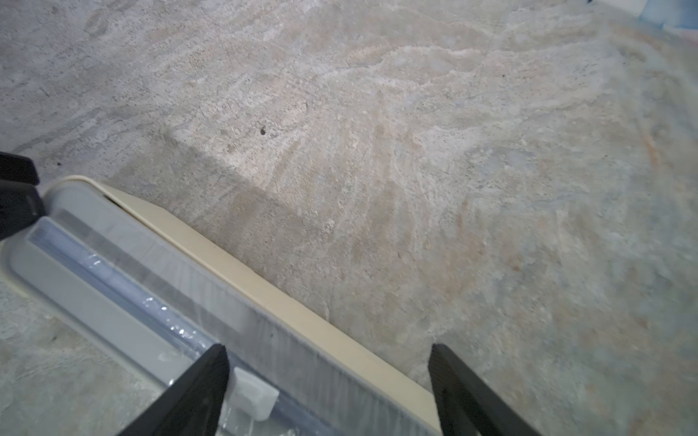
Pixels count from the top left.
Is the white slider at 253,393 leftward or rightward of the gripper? left
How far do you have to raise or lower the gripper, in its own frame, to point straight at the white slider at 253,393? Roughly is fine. down: 2 centimeters
